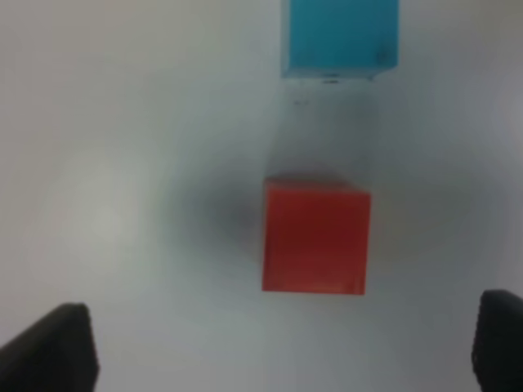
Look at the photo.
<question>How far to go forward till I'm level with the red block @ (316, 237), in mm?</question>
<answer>I'd say 60 mm.</answer>
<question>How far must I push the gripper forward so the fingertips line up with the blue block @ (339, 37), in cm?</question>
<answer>8.0 cm.</answer>
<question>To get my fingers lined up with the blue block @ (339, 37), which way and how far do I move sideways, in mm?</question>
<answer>Roughly 23 mm to the right.</answer>
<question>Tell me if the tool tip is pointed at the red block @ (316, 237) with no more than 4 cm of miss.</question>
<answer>yes</answer>
